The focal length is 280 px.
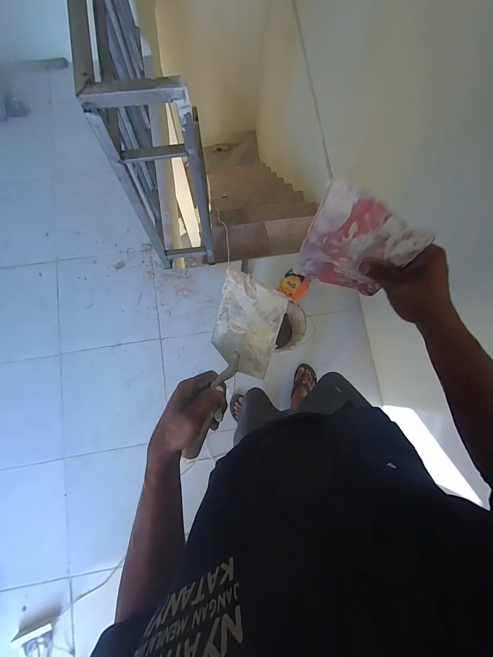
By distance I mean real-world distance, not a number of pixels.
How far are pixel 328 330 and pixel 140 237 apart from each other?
113.2cm

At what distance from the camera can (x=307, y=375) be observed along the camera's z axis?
4.555 feet

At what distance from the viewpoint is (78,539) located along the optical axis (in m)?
1.26

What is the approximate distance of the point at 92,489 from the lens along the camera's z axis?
130.4 centimetres

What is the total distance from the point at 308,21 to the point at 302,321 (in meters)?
1.78

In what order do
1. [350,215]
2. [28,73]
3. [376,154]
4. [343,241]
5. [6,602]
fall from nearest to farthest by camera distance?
[350,215] < [343,241] < [376,154] < [6,602] < [28,73]

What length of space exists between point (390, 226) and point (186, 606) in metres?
0.38

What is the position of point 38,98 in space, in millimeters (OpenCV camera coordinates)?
(-1206, -1334, 1623)

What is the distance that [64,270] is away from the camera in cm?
150.0

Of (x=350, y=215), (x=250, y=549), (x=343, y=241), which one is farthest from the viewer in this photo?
(x=250, y=549)

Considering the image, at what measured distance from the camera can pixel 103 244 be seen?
60.30 inches

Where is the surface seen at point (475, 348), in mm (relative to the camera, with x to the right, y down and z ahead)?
(276, 24, 338)

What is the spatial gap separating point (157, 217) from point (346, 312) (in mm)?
1054

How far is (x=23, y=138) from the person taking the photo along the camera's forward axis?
1.68m

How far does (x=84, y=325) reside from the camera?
1.44 metres

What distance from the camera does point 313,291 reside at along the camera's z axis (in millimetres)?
1440

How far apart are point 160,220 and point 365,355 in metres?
1.25

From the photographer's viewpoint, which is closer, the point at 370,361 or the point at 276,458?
the point at 276,458

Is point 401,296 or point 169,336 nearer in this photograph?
point 401,296

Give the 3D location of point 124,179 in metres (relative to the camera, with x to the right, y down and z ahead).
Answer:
(-0.365, -0.445, 0.838)

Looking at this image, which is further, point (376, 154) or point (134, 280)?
point (134, 280)

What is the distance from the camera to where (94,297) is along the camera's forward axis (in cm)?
147.1

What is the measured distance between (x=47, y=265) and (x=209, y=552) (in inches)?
62.03
